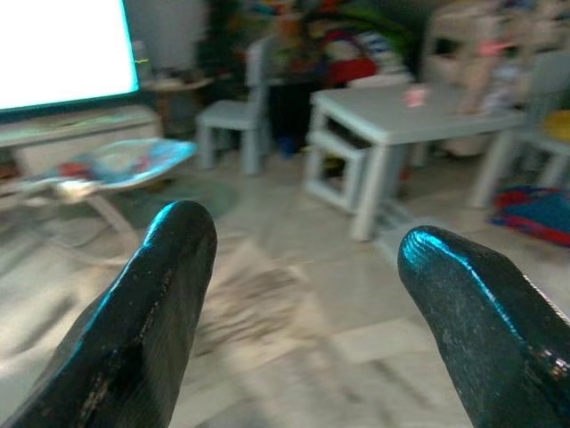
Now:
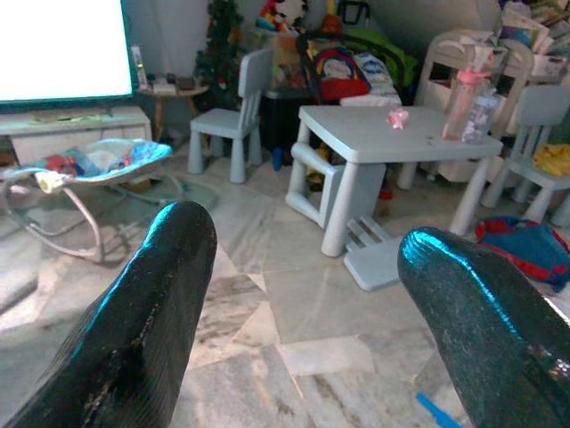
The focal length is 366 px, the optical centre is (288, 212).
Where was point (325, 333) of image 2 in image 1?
[375, 319]
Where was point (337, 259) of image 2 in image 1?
[369, 243]
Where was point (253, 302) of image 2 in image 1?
[297, 294]
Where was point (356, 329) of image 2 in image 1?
[404, 311]
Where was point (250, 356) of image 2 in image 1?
[308, 349]
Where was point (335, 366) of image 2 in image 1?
[392, 349]
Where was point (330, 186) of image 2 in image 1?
[357, 170]
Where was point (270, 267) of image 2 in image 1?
[305, 258]
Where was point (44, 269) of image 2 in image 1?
[76, 283]
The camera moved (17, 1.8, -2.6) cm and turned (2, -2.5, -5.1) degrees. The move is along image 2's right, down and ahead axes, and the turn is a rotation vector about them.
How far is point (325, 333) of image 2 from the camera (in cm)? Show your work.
Match in image 1: (375, 319)
Lens distortion: small
Without the rotation = (375, 319) rotated by (-2, 2.5, 5.1) degrees = (382, 342)
Shift in x = 382 − 325 = 57 px
Pixels from centre = 382 − 288 = 94 px
Depth = (focal length × move right − pixels from centre × move ahead) ÷ shift = (366 × 17 − 94 × (-2.6)) ÷ 57 = (6222 − (-244.4)) ÷ 57 = 6466.4 ÷ 57 = 113.4 cm
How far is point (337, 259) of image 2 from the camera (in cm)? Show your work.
Match in image 1: (369, 243)
Lens distortion: small
Without the rotation = (369, 243) rotated by (-2, 2.5, 5.1) degrees = (383, 264)
Shift in x = 383 − 337 = 46 px
Pixels from centre = 383 − 288 = 95 px
Depth = (focal length × move right − pixels from centre × move ahead) ÷ shift = (366 × 17 − 95 × (-2.6)) ÷ 46 = (6222 − (-247)) ÷ 46 = 6469 ÷ 46 = 140.6 cm
